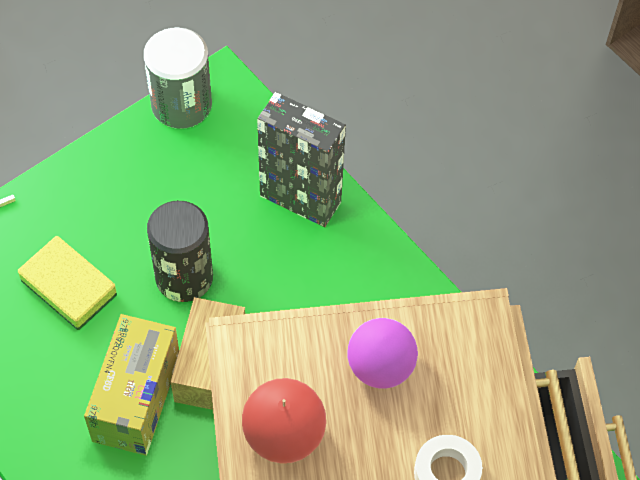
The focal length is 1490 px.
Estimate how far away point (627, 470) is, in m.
1.510
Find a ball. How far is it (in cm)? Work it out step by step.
Location: (382, 353)
Edge pixels: (348, 353), (417, 353)
Size in pixels = 417 - 348 = 69 px
Physical size ≈ 6.0 cm
Distance from the camera = focal length × physical size / size in pixels = 1490 × 6.0 / 69 = 129.6 cm
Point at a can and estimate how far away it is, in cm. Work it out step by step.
Location: (180, 250)
Edge pixels: (151, 254), (210, 248)
Size in pixels = √((210 - 151)² + (254 - 248)²) = 59 px
Physical size ≈ 6.3 cm
Distance from the camera = focal length × physical size / size in pixels = 1490 × 6.3 / 59 = 159.1 cm
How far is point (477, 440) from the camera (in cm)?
130.3
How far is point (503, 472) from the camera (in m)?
1.289
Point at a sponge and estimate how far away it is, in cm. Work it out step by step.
Location: (67, 283)
Edge pixels: (35, 254), (100, 310)
Size in pixels = √((100 - 35)² + (310 - 254)²) = 86 px
Physical size ≈ 9.9 cm
Distance from the camera = focal length × physical size / size in pixels = 1490 × 9.9 / 86 = 171.5 cm
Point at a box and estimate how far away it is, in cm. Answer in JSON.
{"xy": [300, 159], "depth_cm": 163.0}
